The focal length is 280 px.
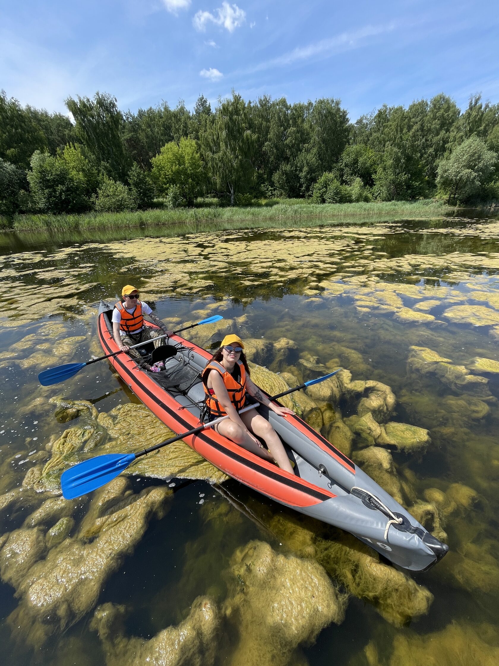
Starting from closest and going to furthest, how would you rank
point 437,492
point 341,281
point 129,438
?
point 437,492
point 129,438
point 341,281

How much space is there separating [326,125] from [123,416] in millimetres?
43970

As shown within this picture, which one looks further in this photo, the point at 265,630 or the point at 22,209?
the point at 22,209

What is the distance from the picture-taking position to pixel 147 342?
15.8ft

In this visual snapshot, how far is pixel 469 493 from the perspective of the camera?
279 centimetres

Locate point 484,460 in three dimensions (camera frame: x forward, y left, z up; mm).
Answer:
(3135, -2642, -1432)

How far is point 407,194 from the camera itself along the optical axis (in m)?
34.0

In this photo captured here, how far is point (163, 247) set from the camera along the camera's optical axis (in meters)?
14.7

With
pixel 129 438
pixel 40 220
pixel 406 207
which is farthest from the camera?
pixel 406 207

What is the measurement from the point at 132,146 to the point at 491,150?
47726mm

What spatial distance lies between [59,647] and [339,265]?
11015 millimetres

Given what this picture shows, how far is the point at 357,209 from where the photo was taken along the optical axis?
27.2 metres

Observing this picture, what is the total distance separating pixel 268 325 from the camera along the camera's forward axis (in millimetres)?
6461

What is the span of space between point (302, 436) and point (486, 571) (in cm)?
173

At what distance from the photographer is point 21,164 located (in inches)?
1069

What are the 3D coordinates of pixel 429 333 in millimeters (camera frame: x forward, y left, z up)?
(5656, -3652, -9)

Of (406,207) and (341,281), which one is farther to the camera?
(406,207)

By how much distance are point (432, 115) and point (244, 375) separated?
5372 cm

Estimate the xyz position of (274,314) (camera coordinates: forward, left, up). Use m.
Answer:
(6.99, -0.63, 0.47)

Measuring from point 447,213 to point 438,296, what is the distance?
26.1 metres

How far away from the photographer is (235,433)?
2934 mm

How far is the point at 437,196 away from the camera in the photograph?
107 feet

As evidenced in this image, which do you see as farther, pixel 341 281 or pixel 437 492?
pixel 341 281
